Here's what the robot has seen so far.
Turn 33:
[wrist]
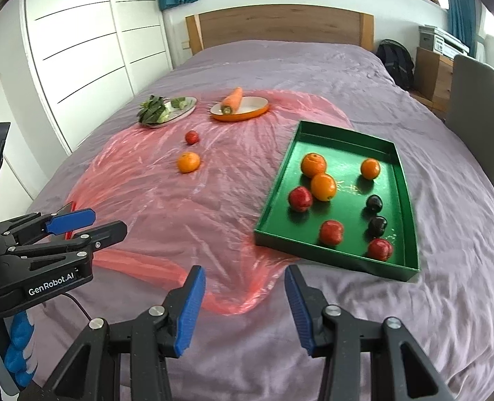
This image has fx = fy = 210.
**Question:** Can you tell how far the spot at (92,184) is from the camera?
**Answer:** Approximately 42.0 cm.

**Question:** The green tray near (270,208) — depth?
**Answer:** That's 30.1 cm.

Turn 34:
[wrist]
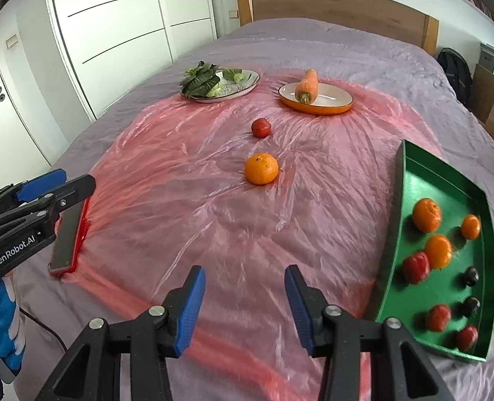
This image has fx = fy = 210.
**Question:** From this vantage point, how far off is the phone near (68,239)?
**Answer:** Approximately 26.3 cm.

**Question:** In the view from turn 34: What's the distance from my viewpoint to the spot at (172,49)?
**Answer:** It's 111.5 cm away.

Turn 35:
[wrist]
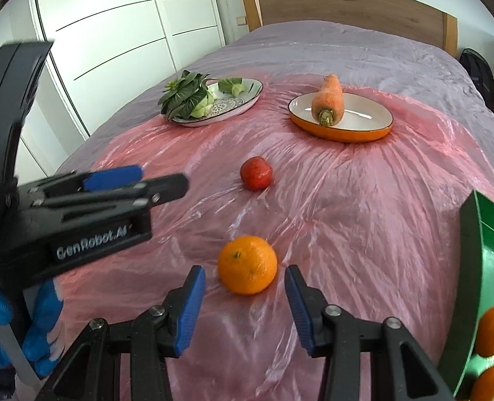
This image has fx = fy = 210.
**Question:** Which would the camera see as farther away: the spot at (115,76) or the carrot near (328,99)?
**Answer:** The spot at (115,76) sits farther back.

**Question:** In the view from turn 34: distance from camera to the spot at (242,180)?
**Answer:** I'd estimate 28.9 cm.

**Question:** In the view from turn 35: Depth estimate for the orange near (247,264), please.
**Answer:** Depth: 14.2 cm.

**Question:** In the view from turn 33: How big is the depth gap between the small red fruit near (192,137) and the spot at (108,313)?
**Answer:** It's 25.2 cm deeper.

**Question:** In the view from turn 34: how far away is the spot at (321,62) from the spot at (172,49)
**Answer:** ~106.8 cm

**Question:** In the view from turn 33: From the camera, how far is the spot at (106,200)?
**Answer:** Estimated at 37.2 cm.

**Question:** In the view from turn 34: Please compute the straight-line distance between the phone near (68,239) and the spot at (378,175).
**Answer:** approx 50.7 cm

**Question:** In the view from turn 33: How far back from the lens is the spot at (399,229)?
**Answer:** I'd say 26.2 cm.

